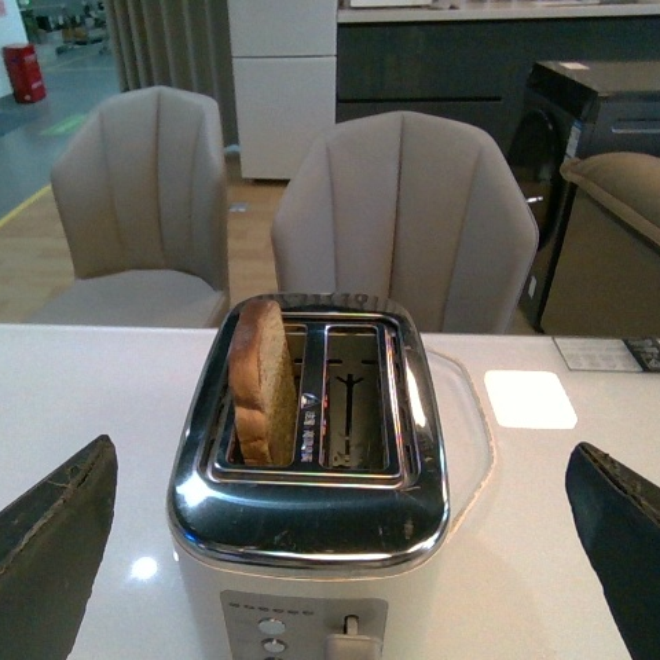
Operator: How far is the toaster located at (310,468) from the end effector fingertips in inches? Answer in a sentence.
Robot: It measures 8.0 inches.
